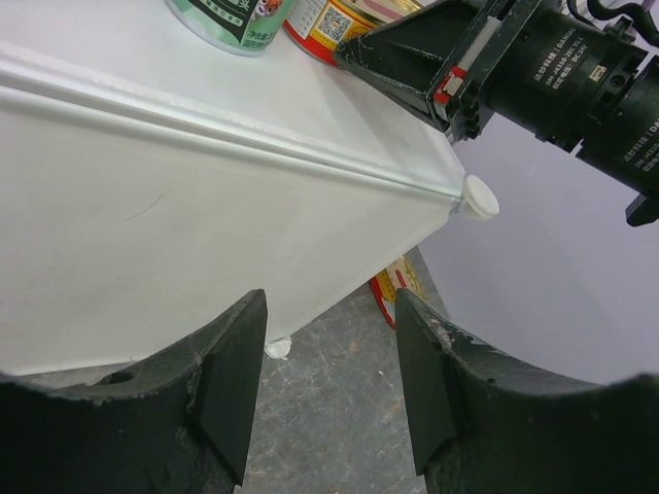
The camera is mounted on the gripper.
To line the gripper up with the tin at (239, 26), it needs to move 4.7 cm left.
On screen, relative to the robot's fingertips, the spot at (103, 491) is lower.
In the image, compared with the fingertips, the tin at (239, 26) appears higher.
